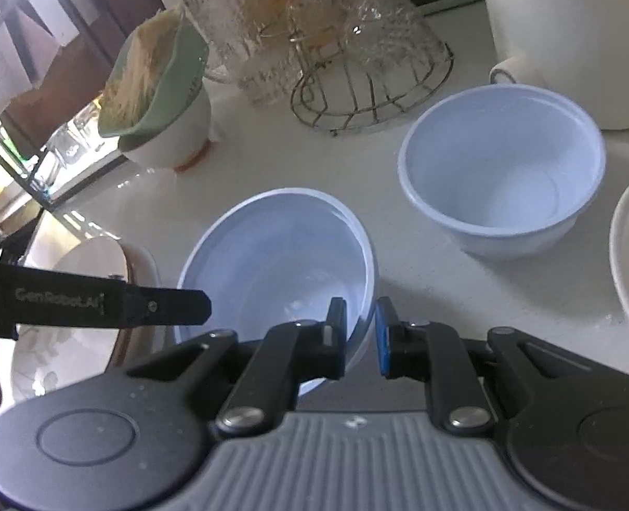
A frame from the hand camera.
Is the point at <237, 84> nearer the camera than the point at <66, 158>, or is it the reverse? point at <237, 84>
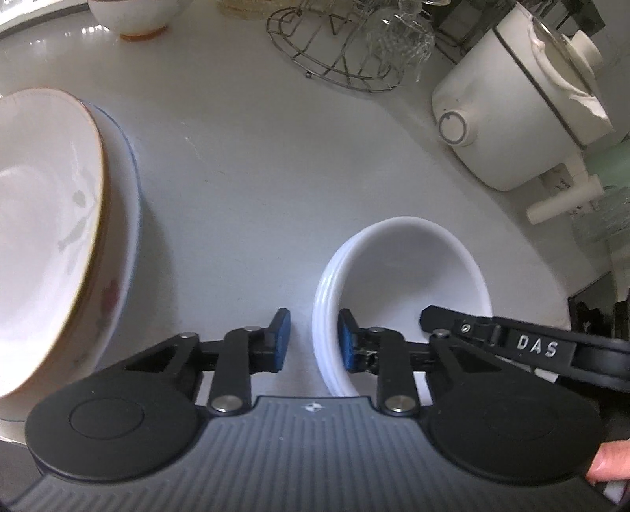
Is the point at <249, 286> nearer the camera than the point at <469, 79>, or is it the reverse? point at <249, 286>
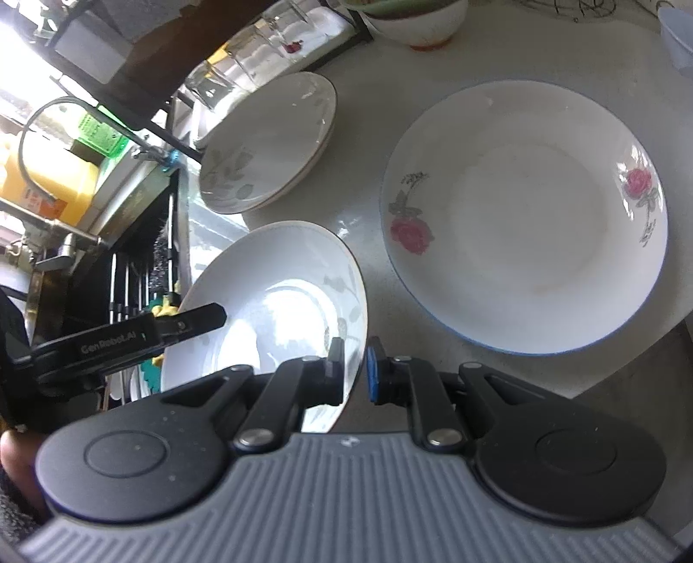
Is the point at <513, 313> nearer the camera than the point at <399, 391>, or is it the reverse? point at <399, 391>
